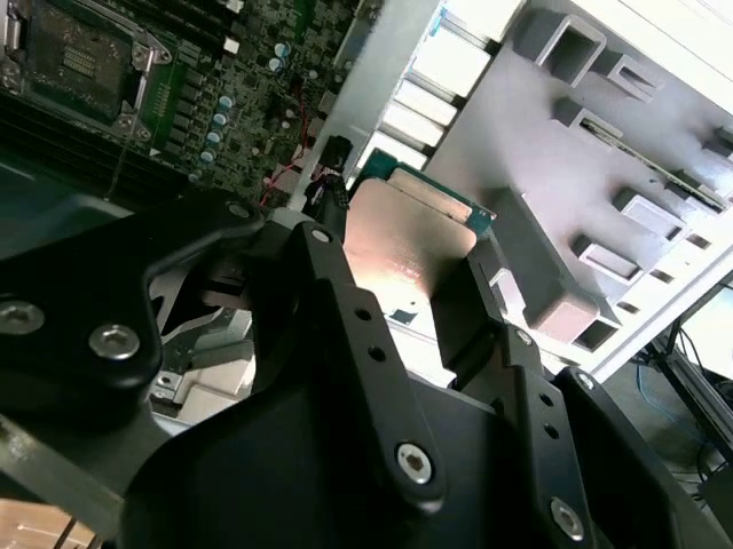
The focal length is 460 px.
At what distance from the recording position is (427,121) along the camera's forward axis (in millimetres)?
323

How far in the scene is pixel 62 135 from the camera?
30.8 cm

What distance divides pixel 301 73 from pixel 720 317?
1.518 meters

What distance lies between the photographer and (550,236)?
366 mm

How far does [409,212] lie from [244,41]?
196 millimetres

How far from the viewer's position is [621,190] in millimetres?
344

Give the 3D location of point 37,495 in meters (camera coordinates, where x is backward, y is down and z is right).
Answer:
(-0.063, 0.032, -0.046)

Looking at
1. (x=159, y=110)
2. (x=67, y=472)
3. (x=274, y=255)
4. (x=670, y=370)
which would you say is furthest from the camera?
(x=670, y=370)

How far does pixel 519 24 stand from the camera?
0.937ft

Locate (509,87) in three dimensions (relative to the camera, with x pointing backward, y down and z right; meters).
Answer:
(-0.304, -0.124, 0.097)

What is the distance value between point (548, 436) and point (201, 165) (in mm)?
300

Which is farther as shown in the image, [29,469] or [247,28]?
[247,28]

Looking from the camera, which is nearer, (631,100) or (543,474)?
(543,474)

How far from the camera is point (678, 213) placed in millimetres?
352

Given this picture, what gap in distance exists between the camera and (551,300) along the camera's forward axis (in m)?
0.234

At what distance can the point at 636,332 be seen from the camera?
431 millimetres

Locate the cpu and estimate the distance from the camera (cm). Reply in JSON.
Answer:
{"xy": [408, 245], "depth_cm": 15.2}

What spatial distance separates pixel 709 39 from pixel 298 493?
36.9 cm
